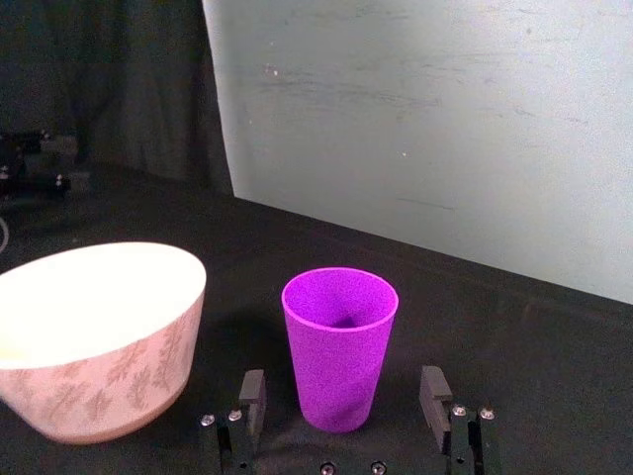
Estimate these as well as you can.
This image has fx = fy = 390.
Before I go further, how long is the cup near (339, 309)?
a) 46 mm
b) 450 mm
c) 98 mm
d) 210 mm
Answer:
c
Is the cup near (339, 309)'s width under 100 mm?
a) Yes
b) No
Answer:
a
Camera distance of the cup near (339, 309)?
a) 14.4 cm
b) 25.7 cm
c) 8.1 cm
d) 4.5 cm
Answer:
b
